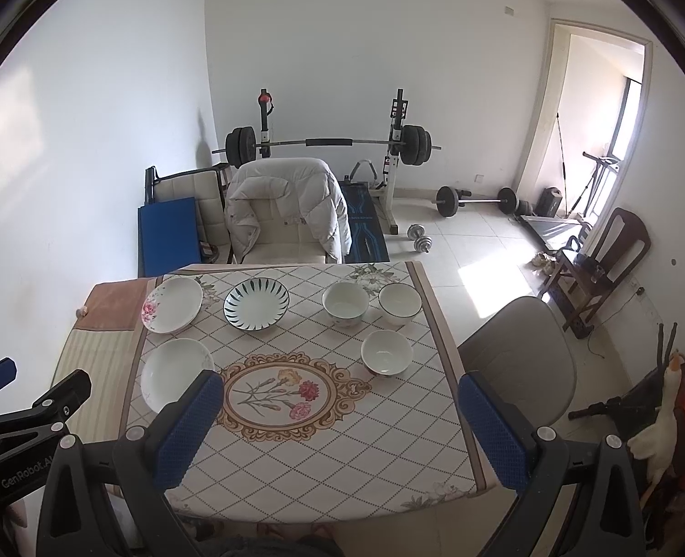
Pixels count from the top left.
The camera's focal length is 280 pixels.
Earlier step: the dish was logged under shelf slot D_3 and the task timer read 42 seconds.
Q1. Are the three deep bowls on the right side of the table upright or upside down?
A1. They are upright, with their openings facing up.

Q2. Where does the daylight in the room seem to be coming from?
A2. Bright daylight comes in from the window area on the right and leaves a sunny patch on the floor.

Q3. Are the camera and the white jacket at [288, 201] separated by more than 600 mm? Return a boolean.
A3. true

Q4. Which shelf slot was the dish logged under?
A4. Slot D_3

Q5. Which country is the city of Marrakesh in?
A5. Marrakesh is in Morocco.

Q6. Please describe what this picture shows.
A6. A robot's two grippers face a cloth-covered table set with dishes, in a white-walled room with weights and chairs behind it.

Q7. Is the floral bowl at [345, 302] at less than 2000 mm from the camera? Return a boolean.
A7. true

